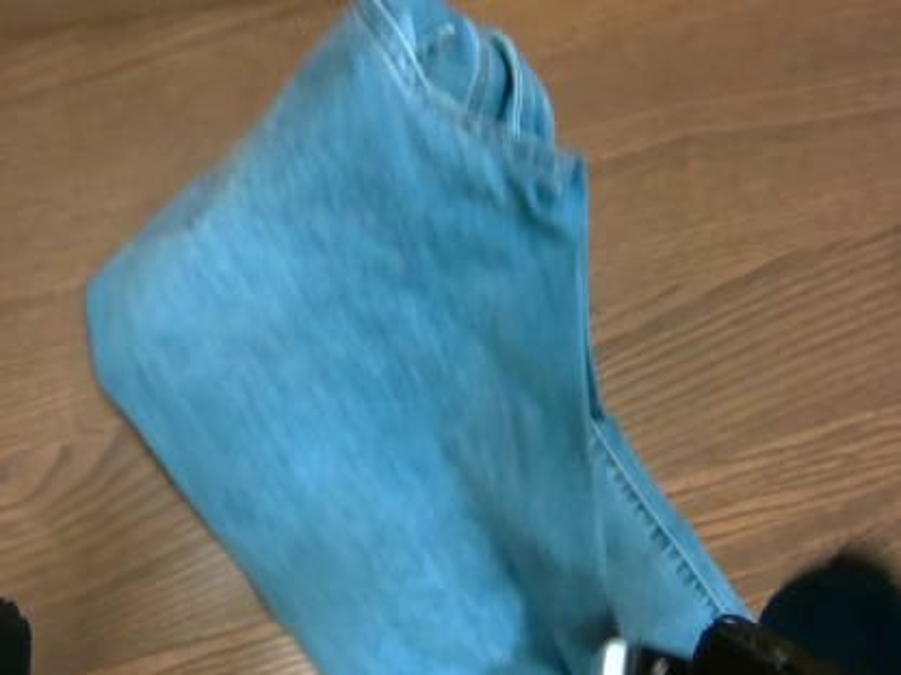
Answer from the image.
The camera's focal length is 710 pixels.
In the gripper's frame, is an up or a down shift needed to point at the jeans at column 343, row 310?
down

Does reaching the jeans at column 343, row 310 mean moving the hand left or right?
left

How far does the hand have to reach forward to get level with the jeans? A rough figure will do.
approx. 314mm

